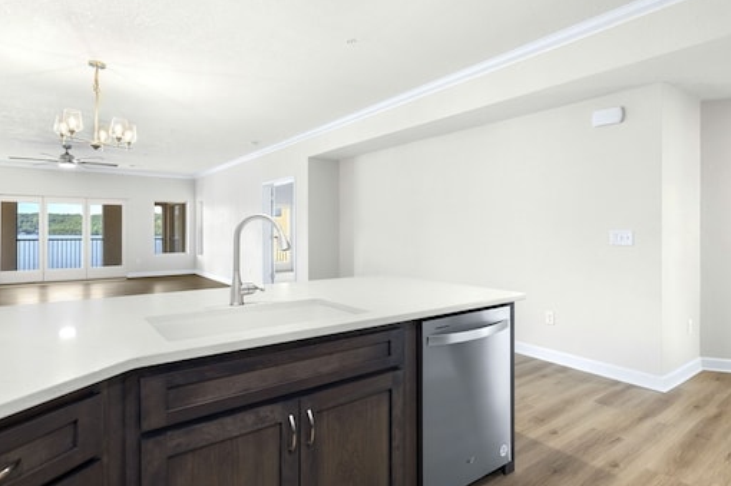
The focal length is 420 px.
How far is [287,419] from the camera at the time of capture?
141 cm

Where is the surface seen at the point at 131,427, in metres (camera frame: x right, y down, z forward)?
(-0.63, 0.49, 1.12)

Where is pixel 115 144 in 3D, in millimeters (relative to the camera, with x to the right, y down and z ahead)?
(-2597, -1029, 4263)

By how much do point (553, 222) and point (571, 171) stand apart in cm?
47

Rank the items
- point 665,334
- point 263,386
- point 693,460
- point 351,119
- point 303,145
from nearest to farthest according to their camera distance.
point 263,386 → point 693,460 → point 665,334 → point 351,119 → point 303,145

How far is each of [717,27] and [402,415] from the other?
8.89 ft

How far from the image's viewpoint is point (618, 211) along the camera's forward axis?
340cm

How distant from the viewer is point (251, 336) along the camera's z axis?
1.33 metres

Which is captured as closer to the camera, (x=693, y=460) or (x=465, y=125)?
(x=693, y=460)

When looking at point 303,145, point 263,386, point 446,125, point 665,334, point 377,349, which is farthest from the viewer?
point 303,145

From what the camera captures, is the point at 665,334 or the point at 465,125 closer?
the point at 665,334

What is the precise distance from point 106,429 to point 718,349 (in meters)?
4.60

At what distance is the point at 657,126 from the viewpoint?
3.15 metres

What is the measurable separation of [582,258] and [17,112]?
629 cm

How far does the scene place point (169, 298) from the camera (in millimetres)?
1941

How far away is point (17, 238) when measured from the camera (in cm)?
895

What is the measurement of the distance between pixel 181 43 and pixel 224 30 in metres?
0.42

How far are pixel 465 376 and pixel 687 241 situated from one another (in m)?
2.79

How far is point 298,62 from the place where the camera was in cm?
348

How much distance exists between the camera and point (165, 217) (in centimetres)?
1064

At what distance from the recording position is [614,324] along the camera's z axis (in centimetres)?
348

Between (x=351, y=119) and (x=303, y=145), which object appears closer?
(x=351, y=119)

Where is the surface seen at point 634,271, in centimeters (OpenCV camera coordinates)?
(208, 22, 334)
